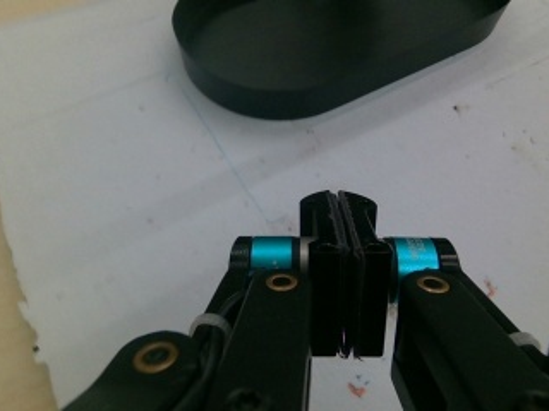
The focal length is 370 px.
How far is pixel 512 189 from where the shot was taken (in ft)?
0.793

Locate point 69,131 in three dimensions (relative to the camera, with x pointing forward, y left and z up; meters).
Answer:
(0.264, 0.140, 0.051)

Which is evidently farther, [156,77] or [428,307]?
[156,77]

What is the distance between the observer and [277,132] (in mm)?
263

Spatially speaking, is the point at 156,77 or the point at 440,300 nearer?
the point at 440,300

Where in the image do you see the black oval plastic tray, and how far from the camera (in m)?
(321,59), 0.294 m

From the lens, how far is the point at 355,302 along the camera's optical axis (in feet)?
0.271

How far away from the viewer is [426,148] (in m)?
0.257

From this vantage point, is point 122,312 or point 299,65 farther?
point 299,65

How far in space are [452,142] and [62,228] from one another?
26.3 centimetres

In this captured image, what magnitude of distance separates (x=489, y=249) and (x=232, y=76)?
21.7cm

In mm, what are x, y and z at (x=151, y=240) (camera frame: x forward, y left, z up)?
(227, 73, -21)

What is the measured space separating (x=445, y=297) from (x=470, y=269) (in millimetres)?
174

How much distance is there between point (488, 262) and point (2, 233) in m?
0.296

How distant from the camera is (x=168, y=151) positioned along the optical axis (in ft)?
0.840

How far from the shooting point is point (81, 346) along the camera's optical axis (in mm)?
201

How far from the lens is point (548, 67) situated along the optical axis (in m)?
0.293

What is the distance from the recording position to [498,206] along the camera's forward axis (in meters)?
0.236
